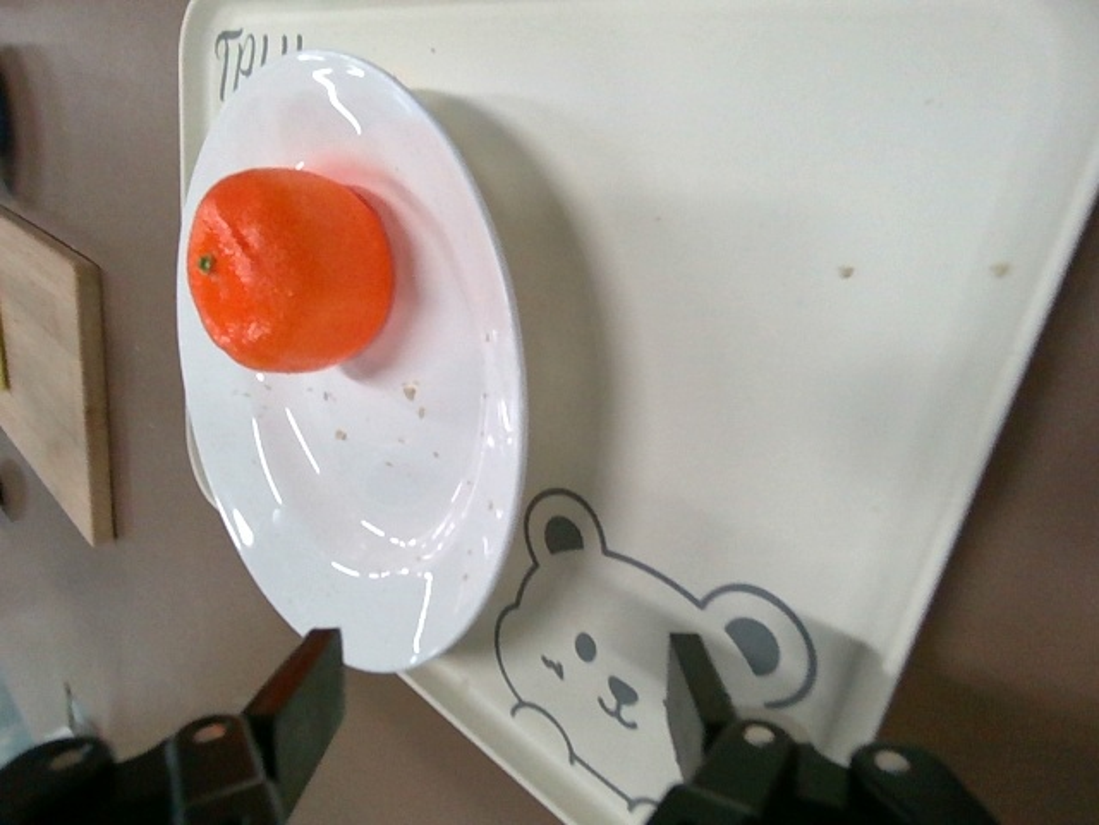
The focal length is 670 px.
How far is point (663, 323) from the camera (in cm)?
18.3
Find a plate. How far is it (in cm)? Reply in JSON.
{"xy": [364, 476], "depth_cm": 27.4}
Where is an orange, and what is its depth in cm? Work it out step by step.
Location: (287, 250)
Endpoints: (188, 270), (392, 270)
Span in pixels = 392 − 188 = 204 px
True span ≈ 6.7 cm
Distance = focal length × true span / span in pixels = 670 × 6.7 / 204 = 22.0 cm
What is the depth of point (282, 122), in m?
0.243
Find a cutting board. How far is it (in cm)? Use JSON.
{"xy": [52, 308], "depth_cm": 53.0}
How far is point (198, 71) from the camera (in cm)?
33.4
